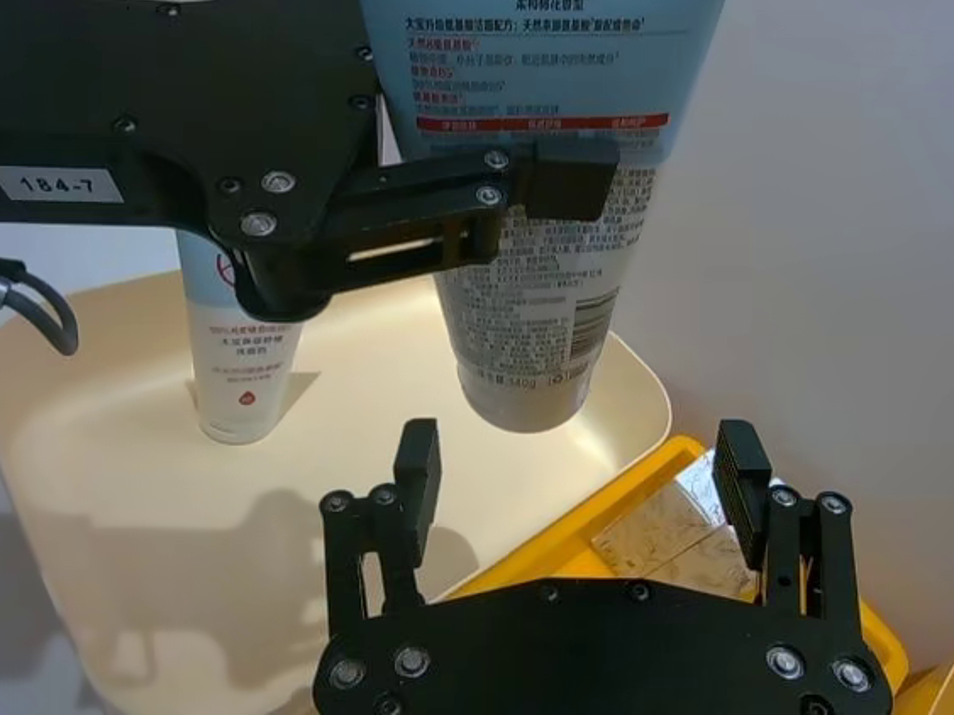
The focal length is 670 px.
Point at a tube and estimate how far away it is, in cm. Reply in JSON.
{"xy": [243, 354], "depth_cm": 36.0}
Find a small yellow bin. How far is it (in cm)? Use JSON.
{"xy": [560, 553], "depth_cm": 37.1}
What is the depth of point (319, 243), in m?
0.11
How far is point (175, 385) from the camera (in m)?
0.42
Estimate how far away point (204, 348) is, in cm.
35.6
